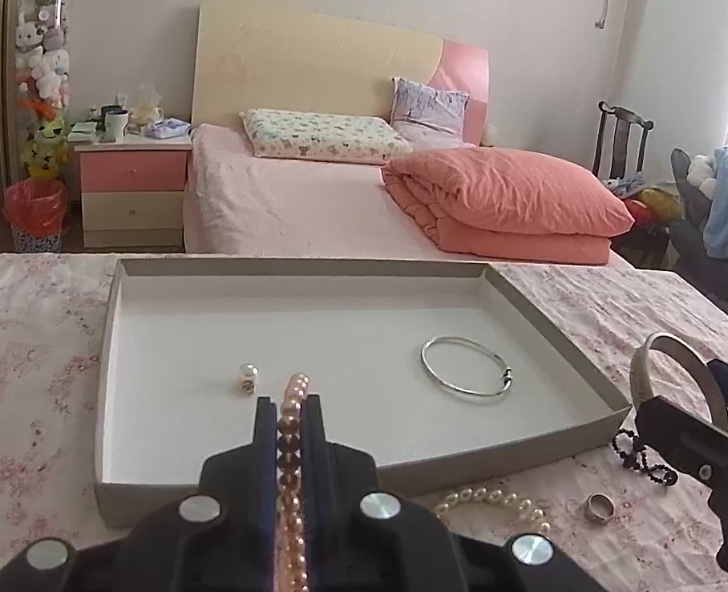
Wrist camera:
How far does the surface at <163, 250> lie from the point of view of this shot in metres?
I'd estimate 1.91 m.
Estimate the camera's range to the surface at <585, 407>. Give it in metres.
Roughly 0.33 m.
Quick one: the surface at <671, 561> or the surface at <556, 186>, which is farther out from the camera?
I think the surface at <556, 186>.
